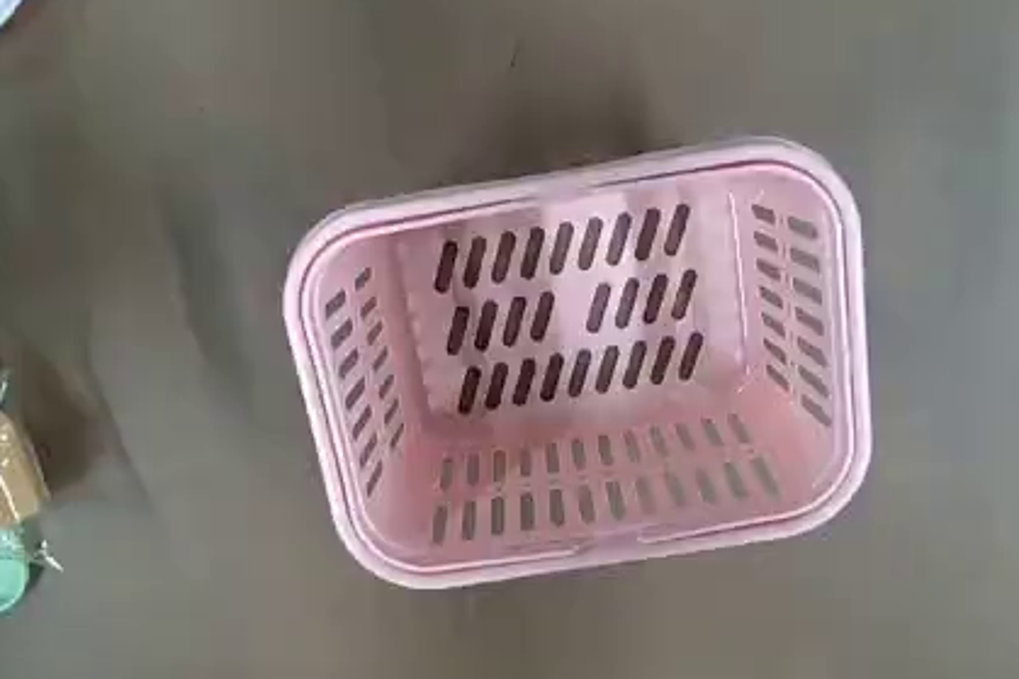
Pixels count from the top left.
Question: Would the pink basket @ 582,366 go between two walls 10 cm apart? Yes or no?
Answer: no

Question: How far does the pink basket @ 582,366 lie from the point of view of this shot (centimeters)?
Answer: 61.3 cm

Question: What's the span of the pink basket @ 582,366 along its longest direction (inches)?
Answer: 10.7 in

